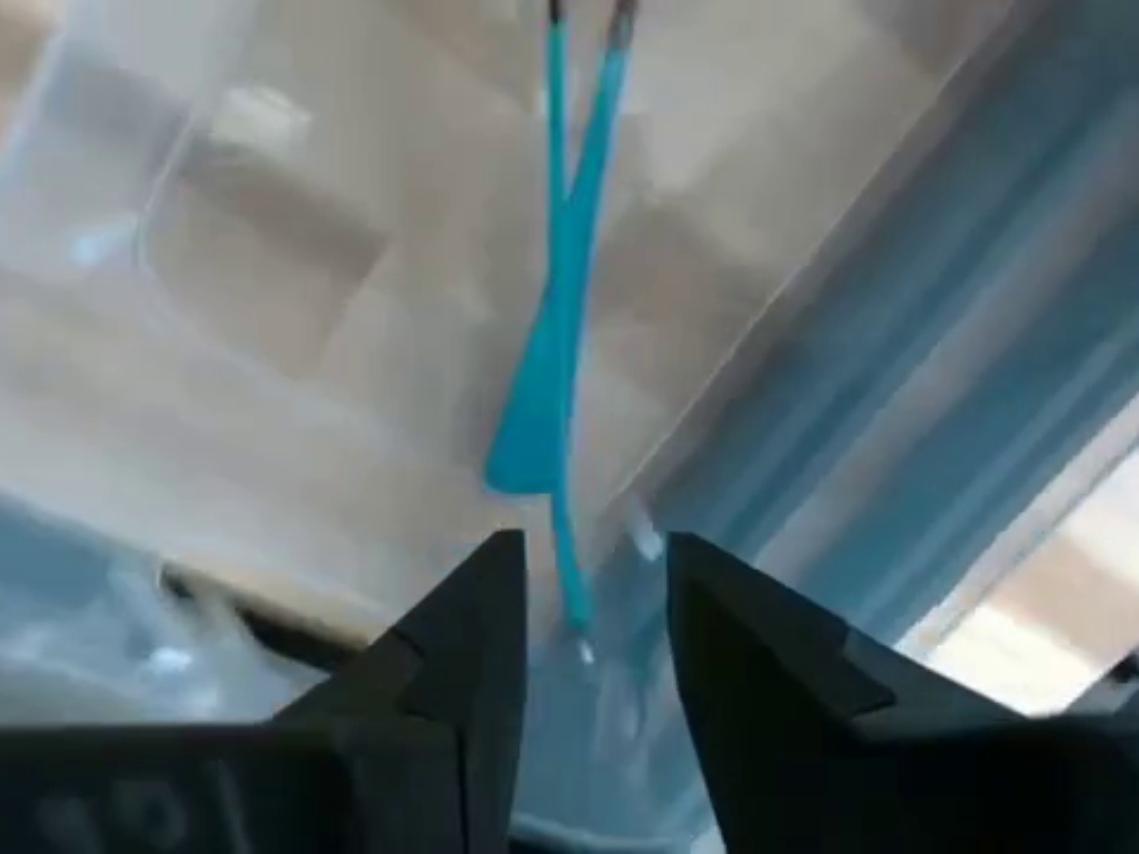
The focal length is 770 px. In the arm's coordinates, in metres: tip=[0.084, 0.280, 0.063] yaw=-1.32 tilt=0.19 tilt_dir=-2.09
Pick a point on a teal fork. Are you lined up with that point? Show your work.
Teal fork: pixel (551, 357)
Going straight down, the gripper lands at: (536, 364)
Offset right in the picture ≈ 0.002 m
Offset up in the picture ≈ 0.001 m
Picture right, in the arm's axes = (cos(yaw), sin(yaw)) = (cos(-1.32), sin(-1.32)) = (0.248, -0.969)
Picture up, in the arm's axes = (-sin(yaw), cos(yaw)) = (0.969, 0.248)
Move = offset right * picture right + offset up * picture up = 0.002 * (0.248, -0.969) + 0.001 * (0.969, 0.248) = (0.001, -0.002) m
Goal = tip + move = (0.084, 0.280) + (0.001, -0.002) = (0.085, 0.278) m
Distance to move = sqrt(0.001^2 + (-0.002)^2) = 0.002 m
Lined up (within 0.02 m)? 0.002 < 0.02, so yes
